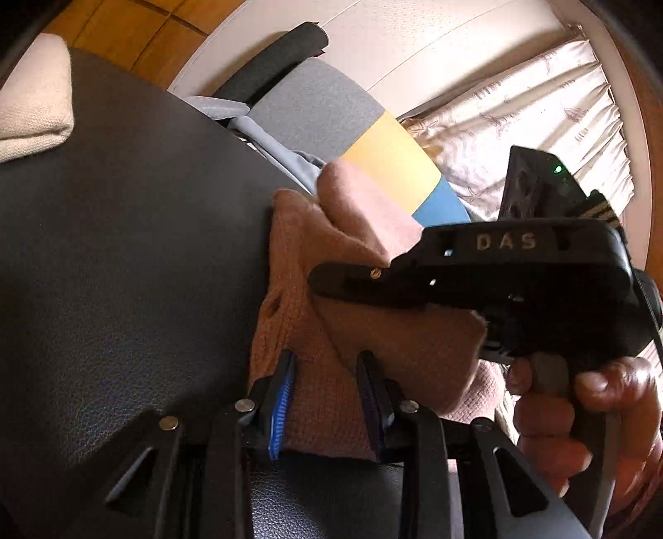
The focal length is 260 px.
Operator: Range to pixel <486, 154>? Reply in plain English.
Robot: 94.4 centimetres.
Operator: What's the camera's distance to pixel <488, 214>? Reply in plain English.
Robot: Estimated at 112.7 centimetres.
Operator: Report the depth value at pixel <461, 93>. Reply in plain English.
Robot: Estimated at 82.8 centimetres.
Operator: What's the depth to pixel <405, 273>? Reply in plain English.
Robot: Its depth is about 11.3 centimetres.
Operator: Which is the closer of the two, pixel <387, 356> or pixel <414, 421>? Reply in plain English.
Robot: Looks like pixel <414, 421>.
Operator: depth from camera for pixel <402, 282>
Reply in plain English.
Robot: Its depth is about 11.5 centimetres.
